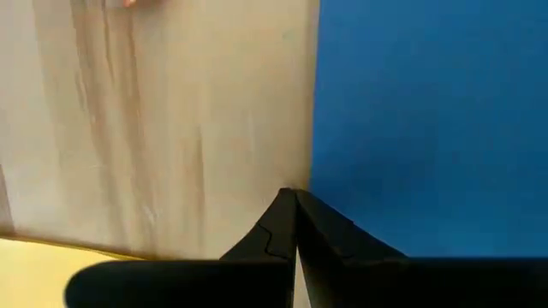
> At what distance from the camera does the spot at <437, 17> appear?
approx. 88 mm
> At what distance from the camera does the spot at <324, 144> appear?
approx. 105 mm
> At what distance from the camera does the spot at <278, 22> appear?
approx. 93 mm
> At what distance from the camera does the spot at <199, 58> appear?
approx. 102 mm
